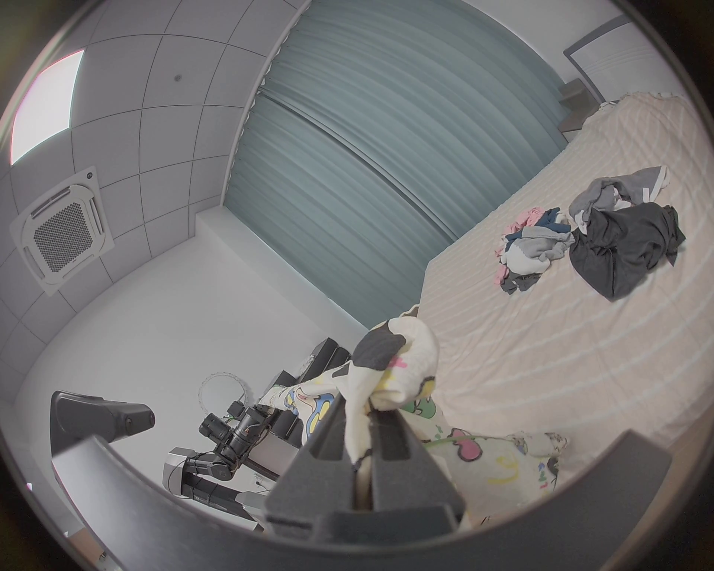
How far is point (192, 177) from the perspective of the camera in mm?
1601

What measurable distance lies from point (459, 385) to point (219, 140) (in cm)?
288.4

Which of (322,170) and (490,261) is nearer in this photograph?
(490,261)

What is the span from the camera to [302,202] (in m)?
1.954

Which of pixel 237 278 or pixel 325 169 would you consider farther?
pixel 237 278

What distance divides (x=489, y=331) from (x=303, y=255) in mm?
2160

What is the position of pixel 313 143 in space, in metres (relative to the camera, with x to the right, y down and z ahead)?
(-0.414, -1.355, 1.553)

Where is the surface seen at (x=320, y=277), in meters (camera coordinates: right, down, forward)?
(-0.461, -0.101, 2.439)

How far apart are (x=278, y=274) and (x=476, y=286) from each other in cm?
216.3

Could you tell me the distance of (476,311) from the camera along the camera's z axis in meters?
0.710

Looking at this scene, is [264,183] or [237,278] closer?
[264,183]

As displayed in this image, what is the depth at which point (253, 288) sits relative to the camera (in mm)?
2323

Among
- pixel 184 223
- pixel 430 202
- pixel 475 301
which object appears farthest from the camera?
pixel 184 223

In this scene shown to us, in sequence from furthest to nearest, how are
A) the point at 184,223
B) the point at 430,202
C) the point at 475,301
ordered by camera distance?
the point at 184,223
the point at 430,202
the point at 475,301

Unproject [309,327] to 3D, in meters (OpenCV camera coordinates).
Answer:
(-0.583, 0.512, 2.313)

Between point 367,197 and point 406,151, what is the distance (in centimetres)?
53.6

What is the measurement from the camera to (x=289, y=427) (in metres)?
1.474

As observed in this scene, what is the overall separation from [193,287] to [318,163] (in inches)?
81.29

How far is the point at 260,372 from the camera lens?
6.263ft

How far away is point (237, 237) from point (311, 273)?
1.117 m

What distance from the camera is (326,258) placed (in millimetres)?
2243

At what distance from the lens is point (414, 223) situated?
1681 mm

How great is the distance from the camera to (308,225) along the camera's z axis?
209.0cm
